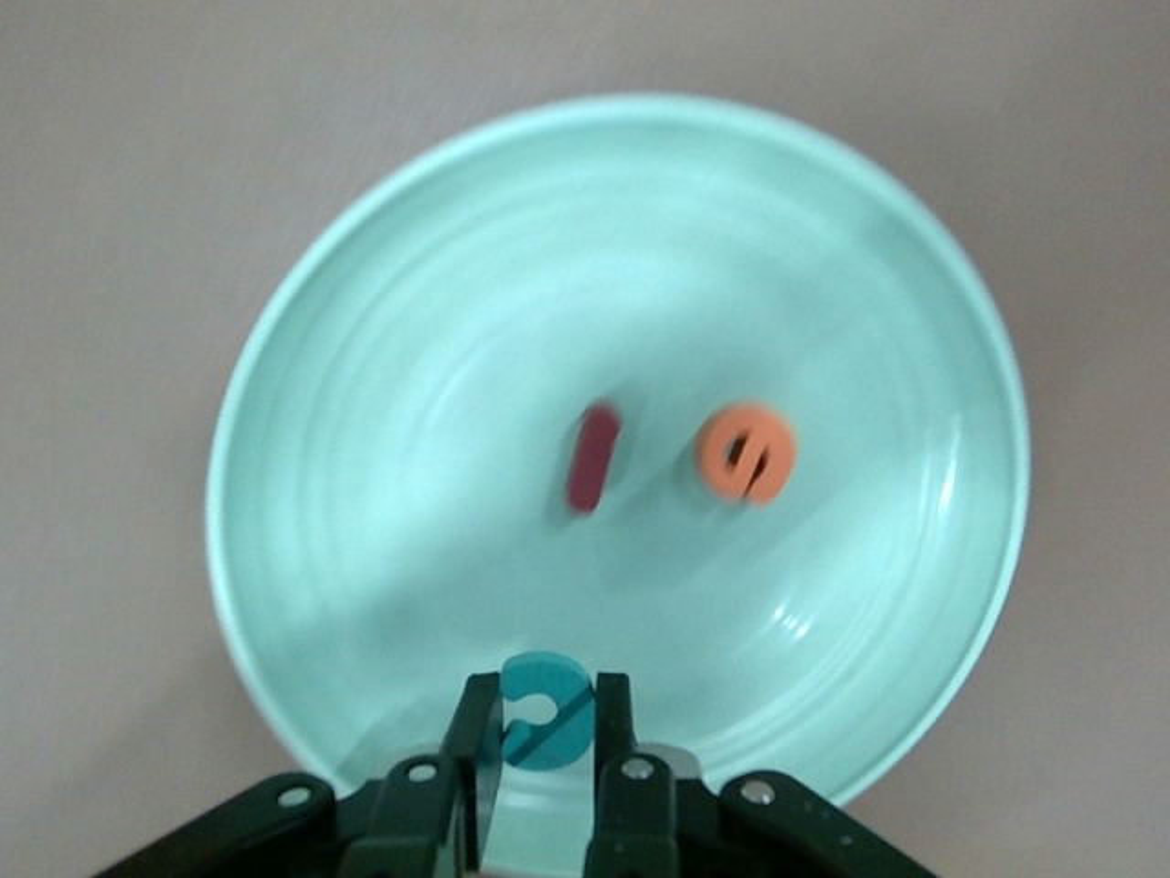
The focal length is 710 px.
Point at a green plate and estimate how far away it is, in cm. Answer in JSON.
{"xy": [366, 366], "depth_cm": 16.6}
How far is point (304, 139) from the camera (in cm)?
16.3
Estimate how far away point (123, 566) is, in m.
0.18
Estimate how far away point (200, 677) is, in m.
0.19
